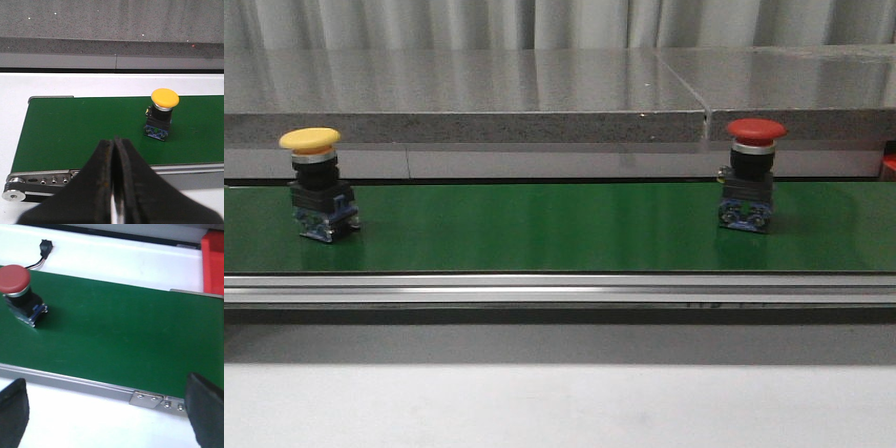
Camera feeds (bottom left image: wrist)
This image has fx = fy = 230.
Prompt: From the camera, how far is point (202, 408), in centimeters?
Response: 10.0 cm

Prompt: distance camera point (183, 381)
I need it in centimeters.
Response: 26.9 cm

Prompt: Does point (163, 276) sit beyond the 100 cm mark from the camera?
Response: No

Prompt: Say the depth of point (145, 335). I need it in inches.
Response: 11.6 in

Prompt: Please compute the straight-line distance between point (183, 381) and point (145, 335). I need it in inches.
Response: 2.8 in

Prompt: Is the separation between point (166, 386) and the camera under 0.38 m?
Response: Yes

